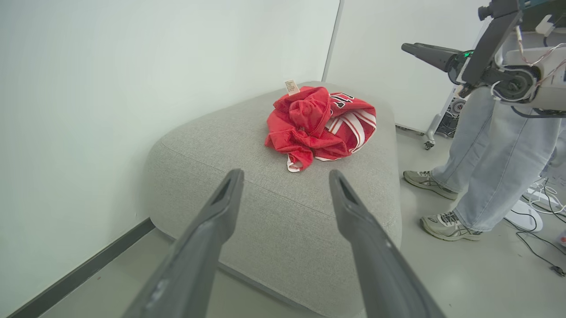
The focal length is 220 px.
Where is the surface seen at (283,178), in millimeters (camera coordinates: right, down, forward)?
(-1, 15, 401)

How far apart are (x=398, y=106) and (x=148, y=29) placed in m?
1.699

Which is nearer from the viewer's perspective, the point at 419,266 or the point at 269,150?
the point at 269,150

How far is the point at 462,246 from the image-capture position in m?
0.808

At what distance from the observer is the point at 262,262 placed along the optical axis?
42.5cm

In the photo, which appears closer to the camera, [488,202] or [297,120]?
[297,120]

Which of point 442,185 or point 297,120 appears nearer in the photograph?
point 297,120

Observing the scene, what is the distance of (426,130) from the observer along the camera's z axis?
1.731 metres

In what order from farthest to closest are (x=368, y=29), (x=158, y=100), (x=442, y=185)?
(x=368, y=29), (x=442, y=185), (x=158, y=100)

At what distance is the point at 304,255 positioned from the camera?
381 mm

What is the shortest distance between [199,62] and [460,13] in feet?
5.089

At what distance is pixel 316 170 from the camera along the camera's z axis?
423 mm

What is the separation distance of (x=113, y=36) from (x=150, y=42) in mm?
75

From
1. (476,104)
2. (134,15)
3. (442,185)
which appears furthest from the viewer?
(442,185)

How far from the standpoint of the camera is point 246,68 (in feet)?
2.473

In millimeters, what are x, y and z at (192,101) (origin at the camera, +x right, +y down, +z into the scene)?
(-259, -196, 596)

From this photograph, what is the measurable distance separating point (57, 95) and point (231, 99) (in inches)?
18.92

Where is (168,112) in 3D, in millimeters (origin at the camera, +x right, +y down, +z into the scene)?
(-296, -148, 539)

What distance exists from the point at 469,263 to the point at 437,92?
1322mm

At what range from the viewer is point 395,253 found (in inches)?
3.10

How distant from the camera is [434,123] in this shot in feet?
5.536

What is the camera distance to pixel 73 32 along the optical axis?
313mm

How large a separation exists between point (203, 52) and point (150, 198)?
40.1 cm
